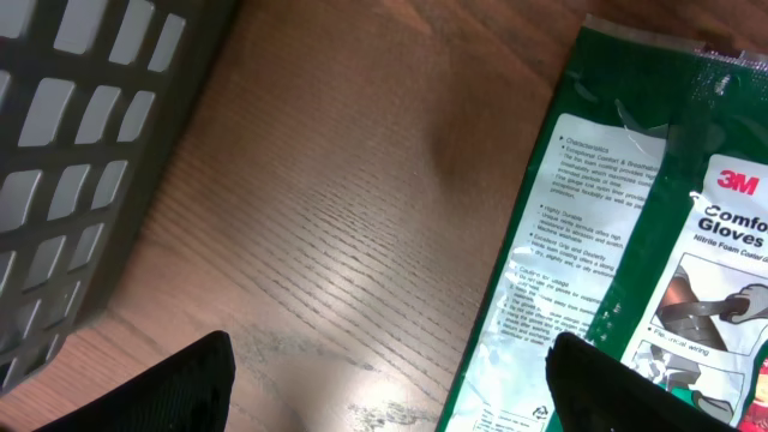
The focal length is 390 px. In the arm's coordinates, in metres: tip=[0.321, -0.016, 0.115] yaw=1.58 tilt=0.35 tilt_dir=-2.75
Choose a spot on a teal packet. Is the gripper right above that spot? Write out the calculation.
Teal packet: at (630, 269)
Where the gripper would land: (415, 247)
Error right in the picture ≈ 0.106 m
Error up in the picture ≈ -0.002 m
Picture right, in the arm's axes = (cos(yaw), sin(yaw)) = (cos(1.58), sin(1.58)) = (-0.009, 1.000)
Picture up, in the arm's axes = (-sin(yaw), cos(yaw)) = (-1.000, -0.009)
Move = error right × picture right + error up × picture up = 0.106 × (-0.009, 1.000) + (-0.002) × (-1.000, -0.009) = (0.001, 0.106) m
Target = tip + move = (0.321, -0.016) + (0.001, 0.106) = (0.322, 0.090) m
Length of the move = √(0.001² + 0.106²) = 0.106 m
Lined up (within 0.02 m)? 0.106 ≥ 0.02, so no
